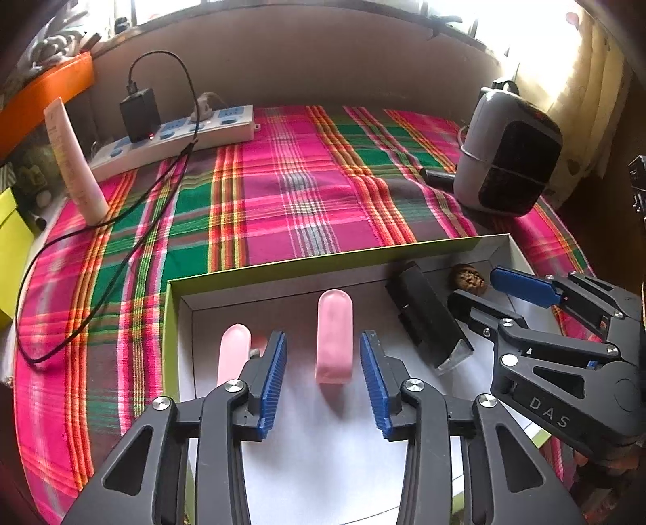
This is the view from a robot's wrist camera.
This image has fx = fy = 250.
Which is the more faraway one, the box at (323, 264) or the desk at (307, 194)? the desk
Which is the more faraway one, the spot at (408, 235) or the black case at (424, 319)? the spot at (408, 235)
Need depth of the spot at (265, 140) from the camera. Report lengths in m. about 0.263 m
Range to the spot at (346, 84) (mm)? about 374 mm
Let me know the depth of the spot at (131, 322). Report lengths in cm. about 13.2 cm
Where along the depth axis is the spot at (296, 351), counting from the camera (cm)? about 13.5 cm
